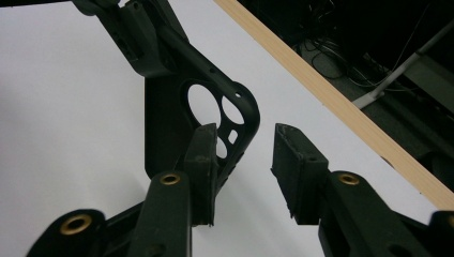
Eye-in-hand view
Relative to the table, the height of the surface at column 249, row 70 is 0 cm.
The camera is 27 cm above the table.
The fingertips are 18 cm off the table.
